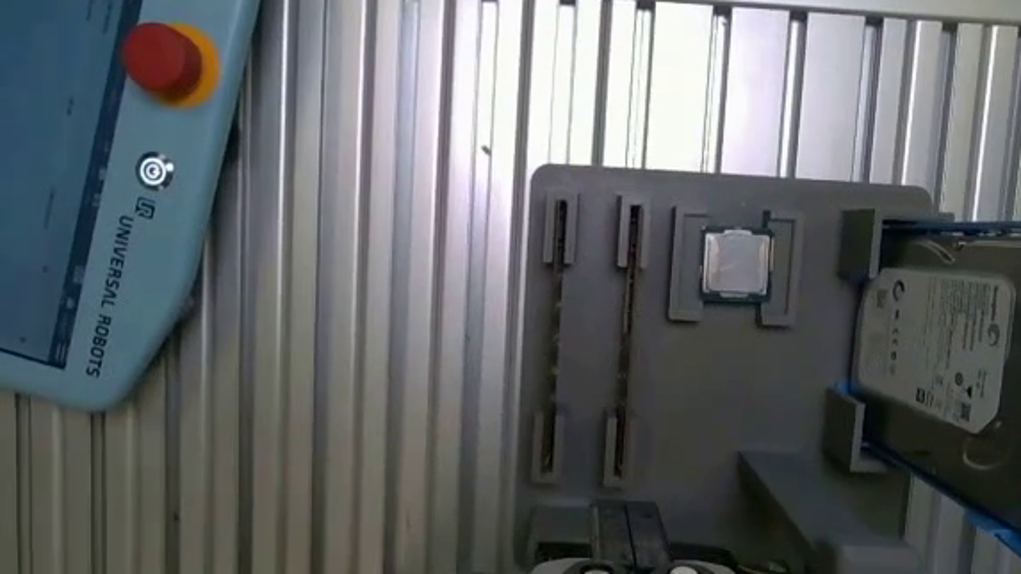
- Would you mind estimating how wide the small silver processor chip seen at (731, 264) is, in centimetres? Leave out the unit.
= 3.3
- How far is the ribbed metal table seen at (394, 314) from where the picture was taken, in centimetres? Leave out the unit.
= 36.9
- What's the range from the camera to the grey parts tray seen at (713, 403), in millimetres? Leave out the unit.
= 369
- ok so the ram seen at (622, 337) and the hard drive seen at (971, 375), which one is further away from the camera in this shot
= ram
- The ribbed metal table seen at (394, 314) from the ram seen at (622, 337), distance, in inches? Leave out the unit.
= 4.7
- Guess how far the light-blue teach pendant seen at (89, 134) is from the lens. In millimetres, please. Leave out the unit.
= 327
